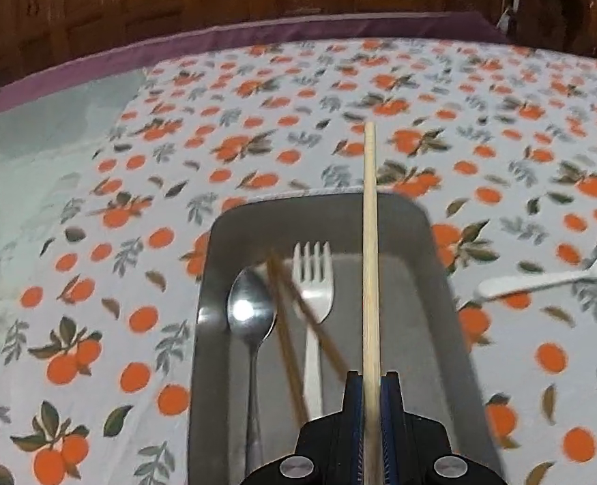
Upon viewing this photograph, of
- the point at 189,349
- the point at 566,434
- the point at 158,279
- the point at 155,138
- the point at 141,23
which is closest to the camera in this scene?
the point at 566,434

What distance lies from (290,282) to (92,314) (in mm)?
147

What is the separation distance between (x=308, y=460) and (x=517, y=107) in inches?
18.52

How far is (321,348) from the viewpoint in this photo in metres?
0.23

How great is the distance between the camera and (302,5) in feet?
3.61

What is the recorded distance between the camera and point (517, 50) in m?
0.57

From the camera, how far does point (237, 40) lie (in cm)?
98.6

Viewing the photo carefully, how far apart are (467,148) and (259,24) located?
0.92 meters

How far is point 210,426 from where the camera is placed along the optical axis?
0.577ft

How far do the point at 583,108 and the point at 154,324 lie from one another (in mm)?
535

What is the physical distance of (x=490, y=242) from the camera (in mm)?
278

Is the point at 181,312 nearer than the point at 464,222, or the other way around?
the point at 181,312

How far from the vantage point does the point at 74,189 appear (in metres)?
0.39

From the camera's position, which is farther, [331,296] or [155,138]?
[155,138]

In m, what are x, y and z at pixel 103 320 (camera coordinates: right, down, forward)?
(-0.138, 0.050, 0.266)

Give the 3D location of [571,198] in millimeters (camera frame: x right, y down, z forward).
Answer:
(233, -43, 306)

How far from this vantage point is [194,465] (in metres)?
0.15

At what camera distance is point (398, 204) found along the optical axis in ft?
0.79

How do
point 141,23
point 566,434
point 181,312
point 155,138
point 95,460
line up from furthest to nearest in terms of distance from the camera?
point 141,23, point 155,138, point 181,312, point 95,460, point 566,434

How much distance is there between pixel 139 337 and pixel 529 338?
0.24 metres

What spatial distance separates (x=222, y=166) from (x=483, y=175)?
231mm

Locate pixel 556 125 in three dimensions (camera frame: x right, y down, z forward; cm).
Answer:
(28.1, -13.9, 39.3)
